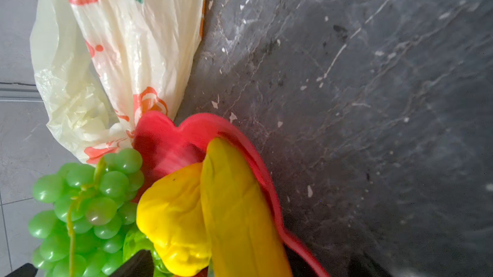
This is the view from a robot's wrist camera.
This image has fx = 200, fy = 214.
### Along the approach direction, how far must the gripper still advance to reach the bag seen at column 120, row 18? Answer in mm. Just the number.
117

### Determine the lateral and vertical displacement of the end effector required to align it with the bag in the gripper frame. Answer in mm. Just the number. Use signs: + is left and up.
[97, 99]

